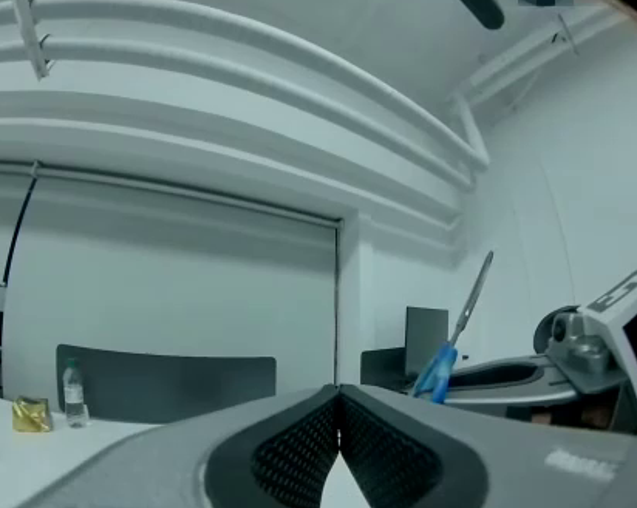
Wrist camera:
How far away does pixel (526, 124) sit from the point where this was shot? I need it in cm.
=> Around 139.2 cm.
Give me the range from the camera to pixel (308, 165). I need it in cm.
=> Around 130.6 cm.
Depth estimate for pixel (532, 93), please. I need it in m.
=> Around 1.330 m.
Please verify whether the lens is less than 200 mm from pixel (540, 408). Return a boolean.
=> True
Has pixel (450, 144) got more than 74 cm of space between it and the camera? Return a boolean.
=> True
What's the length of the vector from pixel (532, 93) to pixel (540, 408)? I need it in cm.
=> Around 260.7 cm.
